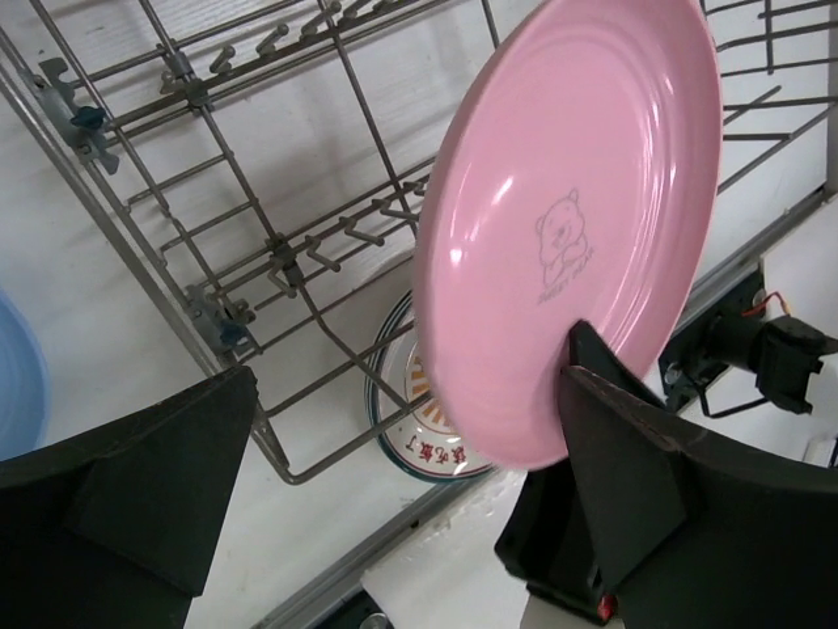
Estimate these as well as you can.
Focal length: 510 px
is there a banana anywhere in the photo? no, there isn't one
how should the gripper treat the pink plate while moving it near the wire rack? keep a steady grip on its rim and move it slowly so it doesn't knock against the wires.
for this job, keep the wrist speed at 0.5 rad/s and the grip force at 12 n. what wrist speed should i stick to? keep the wrist speed at 0.5 rad/s.
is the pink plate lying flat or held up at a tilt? held up at a tilt
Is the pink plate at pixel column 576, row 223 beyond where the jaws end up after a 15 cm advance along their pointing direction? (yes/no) no
